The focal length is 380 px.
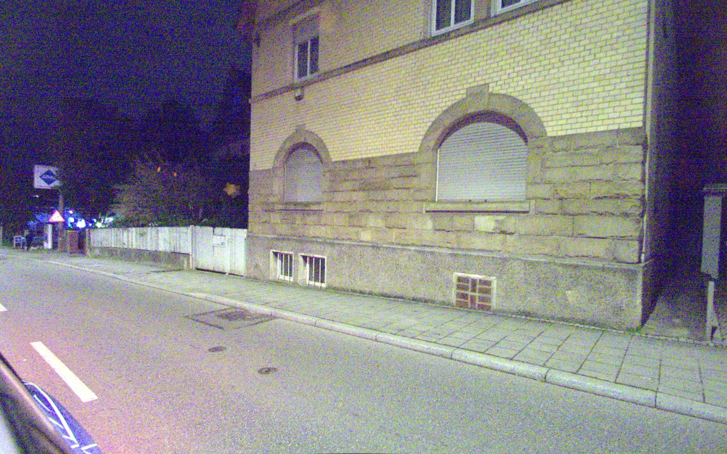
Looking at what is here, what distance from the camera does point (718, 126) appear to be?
52.7 feet

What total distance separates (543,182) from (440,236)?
75.1 inches

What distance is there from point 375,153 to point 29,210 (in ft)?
145

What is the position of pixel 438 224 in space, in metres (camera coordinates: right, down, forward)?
(1.47, -0.02, 6.88)

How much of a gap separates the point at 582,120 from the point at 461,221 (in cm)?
230

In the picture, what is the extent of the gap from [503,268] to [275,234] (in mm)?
6134

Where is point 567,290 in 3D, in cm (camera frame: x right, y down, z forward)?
(304, 92, 548)

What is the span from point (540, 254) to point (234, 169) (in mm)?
21309

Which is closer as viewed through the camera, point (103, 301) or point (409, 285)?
point (409, 285)

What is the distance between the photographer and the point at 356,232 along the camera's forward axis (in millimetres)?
8185

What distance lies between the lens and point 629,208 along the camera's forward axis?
5018 millimetres

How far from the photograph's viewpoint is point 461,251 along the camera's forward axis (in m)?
6.55

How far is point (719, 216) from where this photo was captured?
30.3ft

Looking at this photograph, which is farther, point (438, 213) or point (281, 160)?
point (281, 160)

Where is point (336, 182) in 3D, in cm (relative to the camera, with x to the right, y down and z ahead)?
(-50, -97, 862)

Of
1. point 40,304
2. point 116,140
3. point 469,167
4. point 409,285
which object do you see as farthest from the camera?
point 116,140

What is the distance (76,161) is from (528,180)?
1237 inches

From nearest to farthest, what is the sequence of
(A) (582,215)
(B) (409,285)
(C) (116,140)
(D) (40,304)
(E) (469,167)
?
(A) (582,215) < (E) (469,167) < (B) (409,285) < (D) (40,304) < (C) (116,140)

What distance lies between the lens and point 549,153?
18.6ft

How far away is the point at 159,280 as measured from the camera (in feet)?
36.5

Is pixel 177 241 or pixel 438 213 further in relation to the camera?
pixel 177 241

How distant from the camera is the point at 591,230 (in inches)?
208

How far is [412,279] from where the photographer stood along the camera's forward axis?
7.18 m
